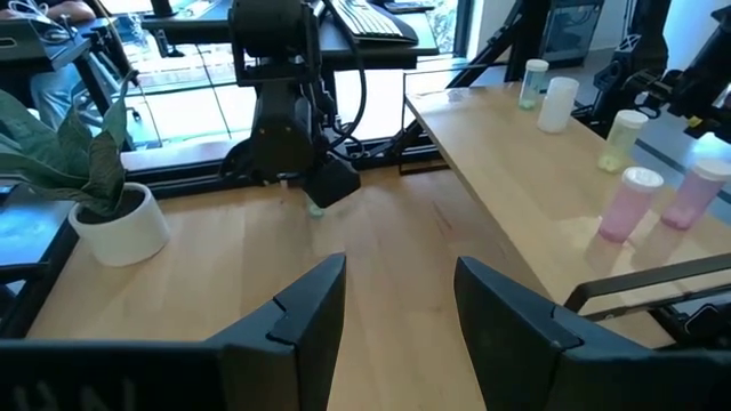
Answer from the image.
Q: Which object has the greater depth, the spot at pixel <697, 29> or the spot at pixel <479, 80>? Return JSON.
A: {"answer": "spot at pixel <697, 29>"}
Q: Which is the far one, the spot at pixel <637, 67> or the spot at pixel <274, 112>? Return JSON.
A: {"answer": "spot at pixel <637, 67>"}
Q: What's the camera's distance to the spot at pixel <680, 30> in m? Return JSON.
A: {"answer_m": 2.602}
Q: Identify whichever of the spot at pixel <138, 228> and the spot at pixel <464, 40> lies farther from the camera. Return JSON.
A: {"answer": "spot at pixel <464, 40>"}
